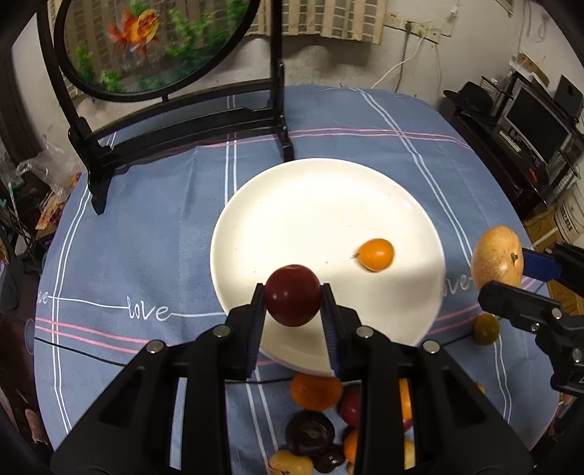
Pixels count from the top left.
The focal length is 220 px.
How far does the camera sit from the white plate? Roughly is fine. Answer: 11 inches.
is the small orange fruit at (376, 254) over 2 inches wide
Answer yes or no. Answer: No.
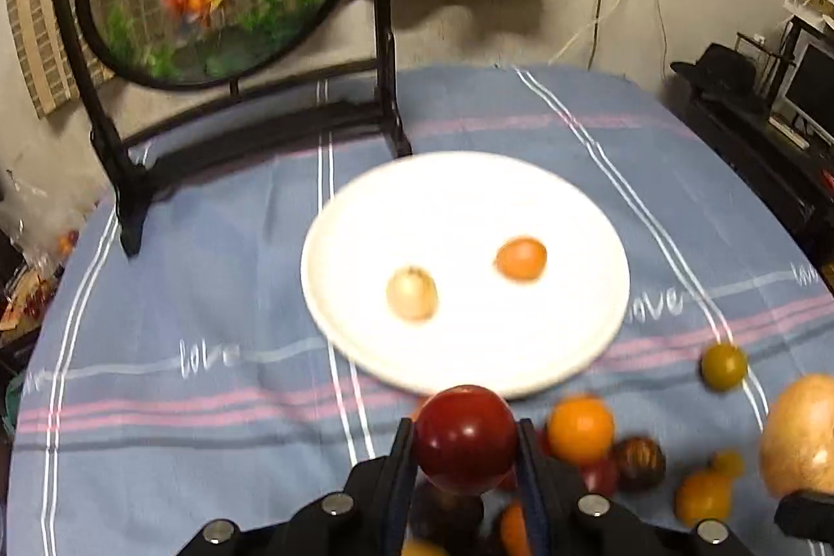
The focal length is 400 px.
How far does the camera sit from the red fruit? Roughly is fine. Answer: 4 inches.
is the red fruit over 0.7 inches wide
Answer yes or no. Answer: Yes.
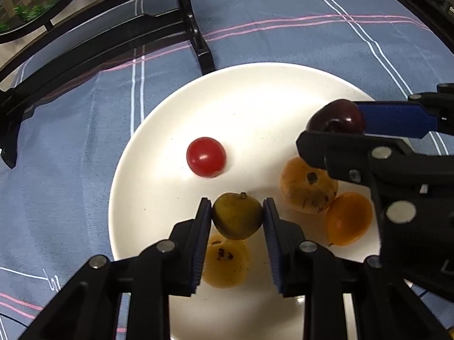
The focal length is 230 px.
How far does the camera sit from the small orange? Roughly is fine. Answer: 5 inches.
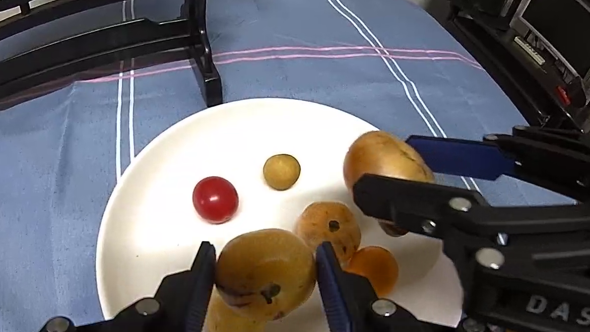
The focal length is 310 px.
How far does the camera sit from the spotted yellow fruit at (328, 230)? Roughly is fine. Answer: 8 inches.
